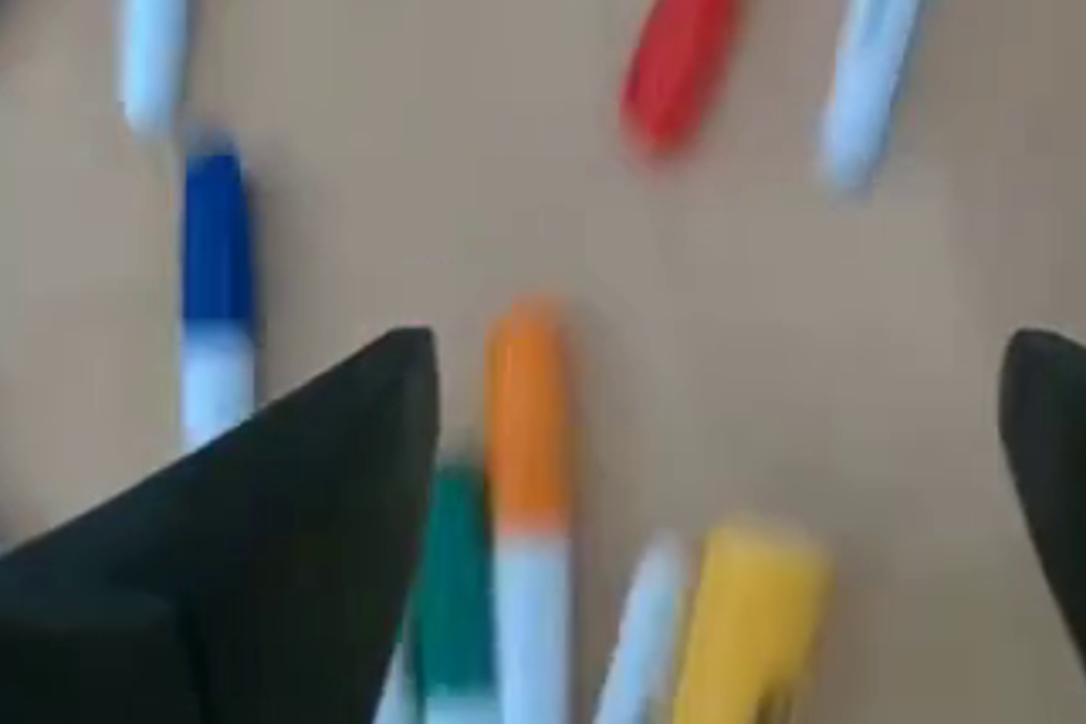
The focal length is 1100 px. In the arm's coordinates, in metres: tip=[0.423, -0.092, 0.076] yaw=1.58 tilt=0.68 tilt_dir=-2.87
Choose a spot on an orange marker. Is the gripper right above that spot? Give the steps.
Orange marker: pixel (526, 529)
Where the gripper would land: (763, 465)
Offset right in the picture ≈ -0.037 m
Offset up in the picture ≈ -0.010 m
Picture right, in the arm's axes = (cos(yaw), sin(yaw)) = (cos(1.58), sin(1.58)) = (-0.009, 1.000)
Picture up, in the arm's axes = (-sin(yaw), cos(yaw)) = (-1.000, -0.009)
Move = offset right × picture right + offset up × picture up = -0.037 × (-0.009, 1.000) + (-0.010) × (-1.000, -0.009) = (0.010, -0.037) m
New position = tip + move = (0.423, -0.092) + (0.010, -0.037) = (0.433, -0.129) m
Length of the move = √(0.010² + (-0.037)²) = 0.038 m
Lined up (within 0.02 m)? 0.038 ≥ 0.02, so no
